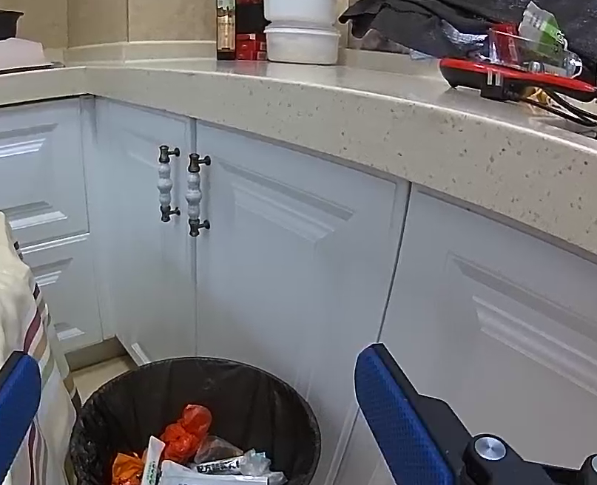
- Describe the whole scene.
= A pale speckled countertop runs above light-coloured cabinets in what looks like a kitchen, with containers, dark fabric and a red and black object on top. Below it stands a round bin with a black liner, next to a striped cloth. Two blue and black gripper fingers reach in from the lower edges.
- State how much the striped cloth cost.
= Can't tell from the photo.
- Which of pixel (44, 449) and the black-lined bin seen at (117, 406) is the camera farther from?
= black-lined bin seen at (117, 406)
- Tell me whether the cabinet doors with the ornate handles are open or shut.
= They are shut.
